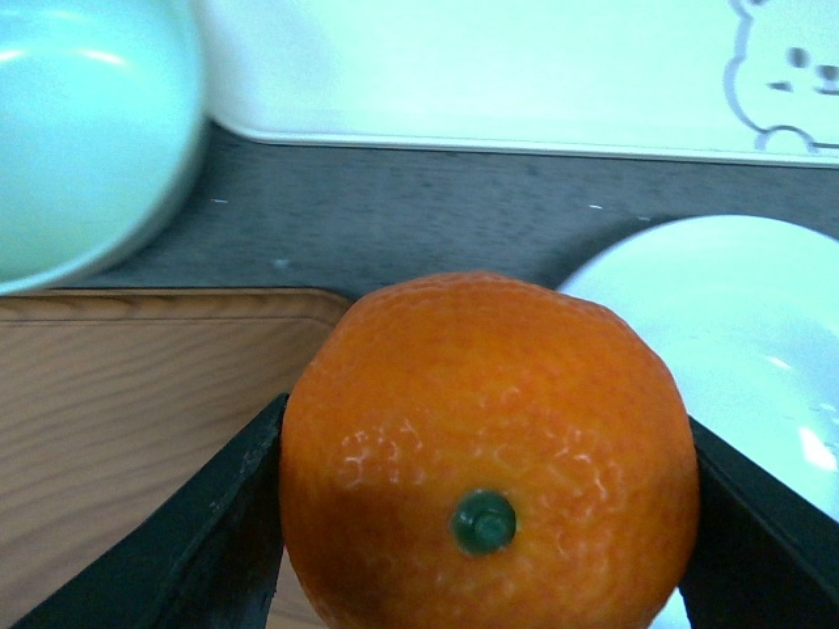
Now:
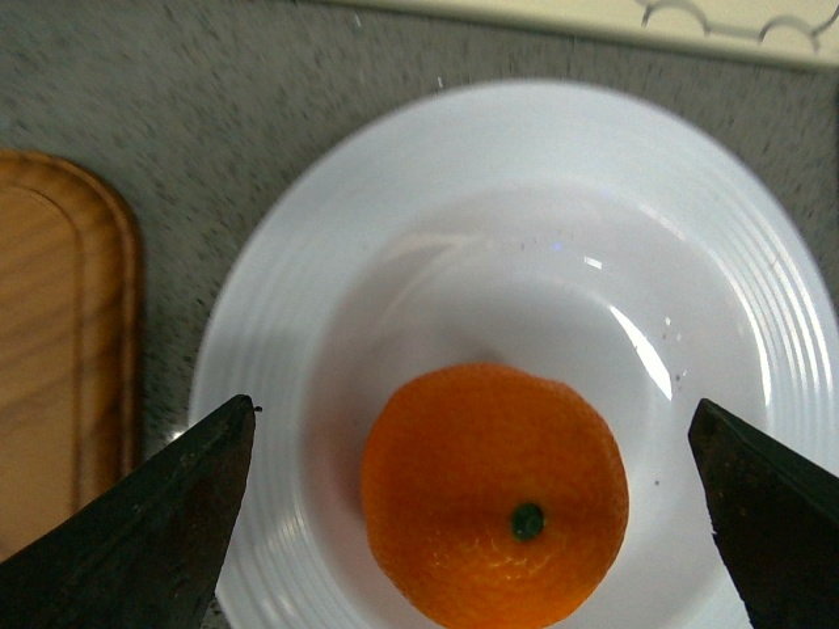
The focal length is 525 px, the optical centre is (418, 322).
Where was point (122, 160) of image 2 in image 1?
[367, 288]
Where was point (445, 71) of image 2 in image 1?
[603, 199]
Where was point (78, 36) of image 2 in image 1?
[332, 195]
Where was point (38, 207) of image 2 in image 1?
[319, 332]
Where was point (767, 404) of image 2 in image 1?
out of view
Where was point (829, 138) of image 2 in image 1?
out of view
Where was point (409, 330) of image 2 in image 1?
hidden
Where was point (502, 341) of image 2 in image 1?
hidden
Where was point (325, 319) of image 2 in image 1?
hidden
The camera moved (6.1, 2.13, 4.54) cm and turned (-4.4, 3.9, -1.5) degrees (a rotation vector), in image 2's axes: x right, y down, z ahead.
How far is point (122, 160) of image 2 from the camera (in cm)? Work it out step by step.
Match in image 1: (367, 288)
Lens distortion: small
With the camera's turn undone = (367, 288) rotated by (4.4, -3.9, 1.5) degrees = (332, 245)
Parallax in x = 332 - 122 = 210 px
Pixels from centre = 332 - 418 = -86 px
Depth = (focal length × move right - pixels from centre × move ahead) / parallax = (525 × 6.1 - (-86) × 4.54) / 210 = (3202.5 - (-390.44)) / 210 = 3592.94 / 210 = 17.1 cm
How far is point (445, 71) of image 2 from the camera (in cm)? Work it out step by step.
Match in image 1: (603, 199)
Lens distortion: small
With the camera's turn undone = (603, 199) rotated by (4.4, -3.9, 1.5) degrees = (571, 163)
Parallax in x = 571 - 445 = 126 px
Pixels from centre = 571 - 418 = 153 px
Depth = (focal length × move right - pixels from centre × move ahead) / parallax = (525 × 6.1 - 153 × 4.54) / 126 = (3202.5 - 694.62) / 126 = 2507.88 / 126 = 19.9 cm
